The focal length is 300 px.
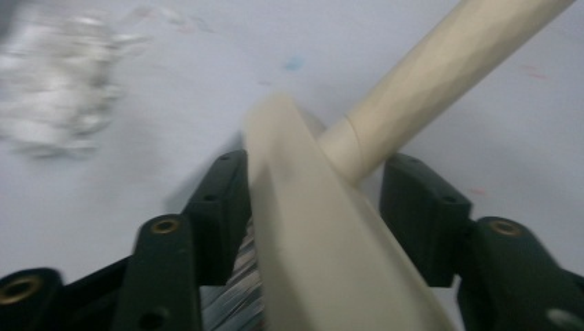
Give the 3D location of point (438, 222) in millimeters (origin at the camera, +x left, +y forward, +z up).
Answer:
(-36, 73, -14)

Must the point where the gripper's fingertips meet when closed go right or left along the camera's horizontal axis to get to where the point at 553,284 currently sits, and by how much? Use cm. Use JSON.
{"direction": "right", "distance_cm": 3.8}

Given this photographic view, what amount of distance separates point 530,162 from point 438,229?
11.5 centimetres

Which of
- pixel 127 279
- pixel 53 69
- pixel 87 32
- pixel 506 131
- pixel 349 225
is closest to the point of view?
pixel 127 279

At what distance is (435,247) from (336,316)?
3.1 centimetres

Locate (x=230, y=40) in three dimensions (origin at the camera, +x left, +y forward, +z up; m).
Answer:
(0.045, 0.219, 0.091)

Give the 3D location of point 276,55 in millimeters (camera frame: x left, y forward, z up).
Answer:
(11, 206, 75)

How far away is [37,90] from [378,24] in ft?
0.874

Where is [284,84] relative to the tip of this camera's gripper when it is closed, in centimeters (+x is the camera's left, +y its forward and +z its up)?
(1.3, 8.2, 5.9)

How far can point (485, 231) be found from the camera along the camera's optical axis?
0.219 ft

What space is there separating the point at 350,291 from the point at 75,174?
0.206 metres

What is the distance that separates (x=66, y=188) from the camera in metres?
0.194

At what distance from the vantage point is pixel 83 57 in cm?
23.7

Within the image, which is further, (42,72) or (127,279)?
(42,72)

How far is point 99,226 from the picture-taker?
0.586ft

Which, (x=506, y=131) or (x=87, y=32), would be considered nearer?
(x=506, y=131)

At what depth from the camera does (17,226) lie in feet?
0.621

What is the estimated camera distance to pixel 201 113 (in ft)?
0.648

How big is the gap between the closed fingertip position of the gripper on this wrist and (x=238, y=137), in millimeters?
87

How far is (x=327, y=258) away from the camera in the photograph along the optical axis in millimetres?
71

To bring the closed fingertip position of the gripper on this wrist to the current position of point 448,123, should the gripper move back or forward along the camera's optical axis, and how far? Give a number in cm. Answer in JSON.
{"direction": "forward", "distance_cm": 5.3}

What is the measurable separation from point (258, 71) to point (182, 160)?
3.06 inches

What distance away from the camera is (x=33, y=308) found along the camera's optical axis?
51 mm

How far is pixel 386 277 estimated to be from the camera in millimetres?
66

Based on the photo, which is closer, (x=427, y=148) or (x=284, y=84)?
(x=427, y=148)

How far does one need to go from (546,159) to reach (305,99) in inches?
5.16

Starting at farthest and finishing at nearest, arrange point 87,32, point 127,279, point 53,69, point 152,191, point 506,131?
point 87,32
point 53,69
point 152,191
point 506,131
point 127,279
